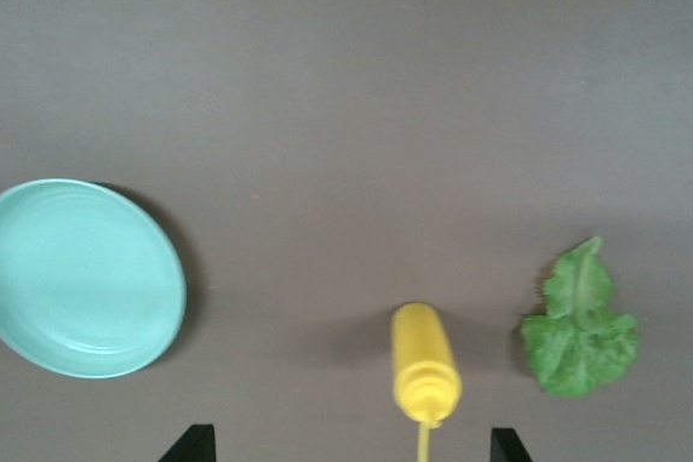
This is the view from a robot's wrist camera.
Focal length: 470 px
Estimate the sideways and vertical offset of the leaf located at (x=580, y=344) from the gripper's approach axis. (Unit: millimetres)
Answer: right: 210, down: 55
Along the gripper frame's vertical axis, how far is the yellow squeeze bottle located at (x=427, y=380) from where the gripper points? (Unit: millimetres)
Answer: down: 40
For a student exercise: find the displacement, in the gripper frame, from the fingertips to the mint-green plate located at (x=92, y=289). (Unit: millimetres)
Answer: left: 280, up: 3, forward: 303
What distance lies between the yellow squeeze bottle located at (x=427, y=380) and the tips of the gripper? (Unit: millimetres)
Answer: 175
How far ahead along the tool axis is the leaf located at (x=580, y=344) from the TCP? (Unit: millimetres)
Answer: 305
